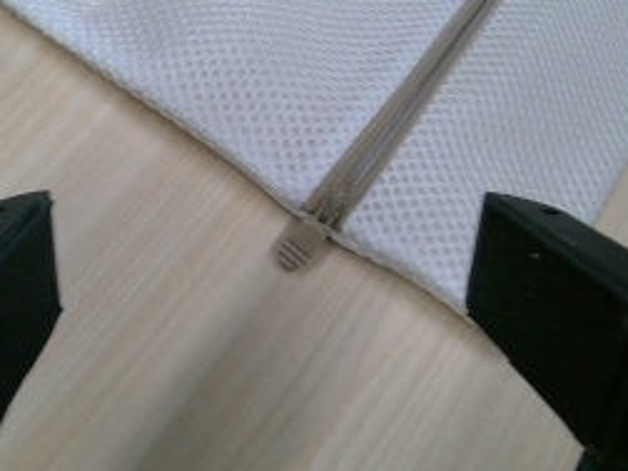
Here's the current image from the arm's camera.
[request] What's the camera's distance to the spot at pixel x=439, y=260 (cm)?
[reply] About 19.1 centimeters
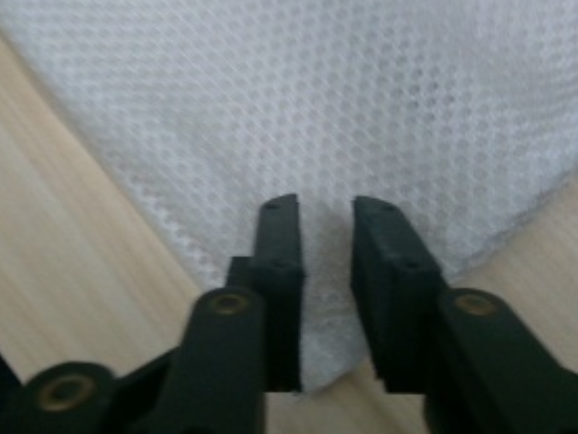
[request] What's the camera's distance to the spot at pixel x=387, y=11 (cm)?
[reply] About 11.9 centimeters
